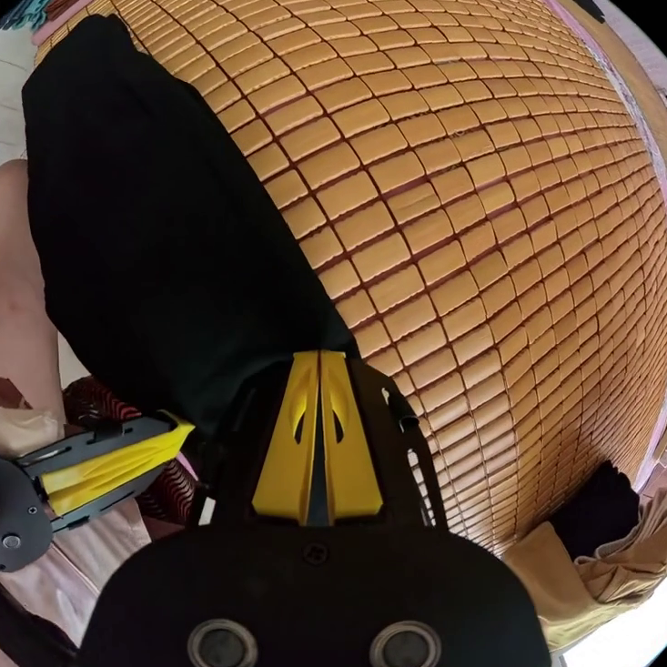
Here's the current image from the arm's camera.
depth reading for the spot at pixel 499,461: 0.229 metres
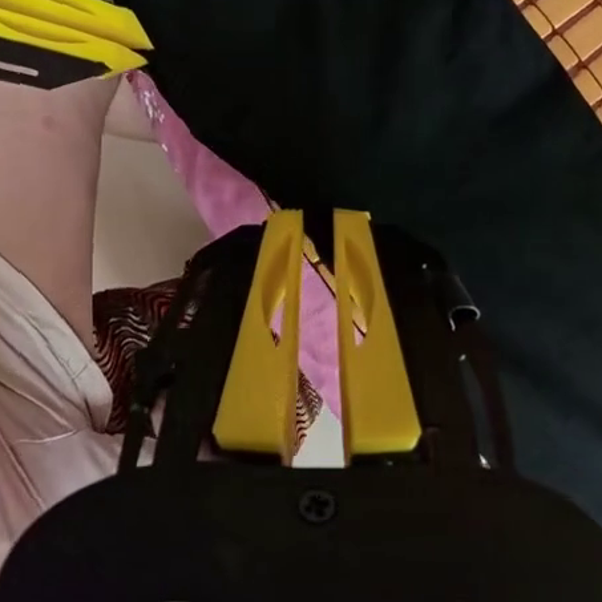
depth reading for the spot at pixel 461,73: 0.160 metres
